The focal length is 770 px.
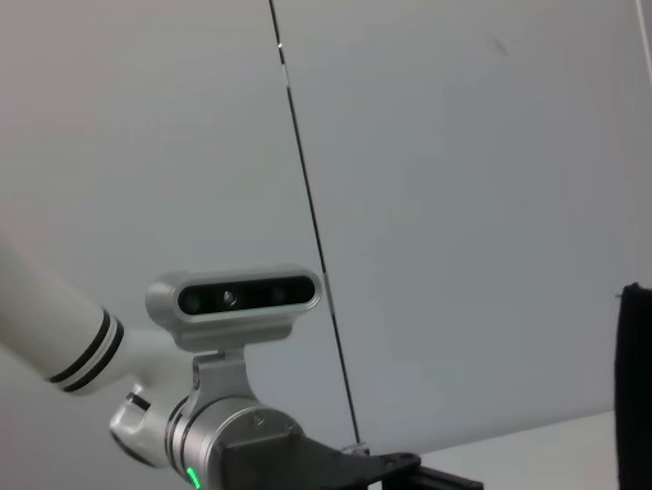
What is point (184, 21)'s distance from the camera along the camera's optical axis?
83.5 cm

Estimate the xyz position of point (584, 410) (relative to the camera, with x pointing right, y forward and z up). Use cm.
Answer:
(28.9, 85.9, -18.5)

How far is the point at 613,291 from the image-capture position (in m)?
0.859

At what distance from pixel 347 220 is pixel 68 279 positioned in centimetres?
29.9

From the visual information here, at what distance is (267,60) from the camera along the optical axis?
2.752ft

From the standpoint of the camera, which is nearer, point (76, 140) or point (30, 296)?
point (30, 296)

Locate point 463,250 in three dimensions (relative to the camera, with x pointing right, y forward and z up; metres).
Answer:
(0.152, 0.849, -0.006)

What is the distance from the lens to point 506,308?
33.59 inches

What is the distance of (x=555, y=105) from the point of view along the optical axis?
854 mm

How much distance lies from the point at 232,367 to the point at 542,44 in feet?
1.964

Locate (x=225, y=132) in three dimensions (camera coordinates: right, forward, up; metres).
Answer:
(-0.107, 0.835, 0.120)

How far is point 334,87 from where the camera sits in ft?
2.764

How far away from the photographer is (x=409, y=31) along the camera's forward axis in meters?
0.846

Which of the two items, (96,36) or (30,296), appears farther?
(96,36)

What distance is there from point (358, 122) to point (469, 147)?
12.5cm

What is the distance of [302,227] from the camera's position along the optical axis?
0.840m

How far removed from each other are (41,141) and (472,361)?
1.693 feet

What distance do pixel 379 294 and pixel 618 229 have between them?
27.7 cm

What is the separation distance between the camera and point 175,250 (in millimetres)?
831

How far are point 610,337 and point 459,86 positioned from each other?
32.6 centimetres
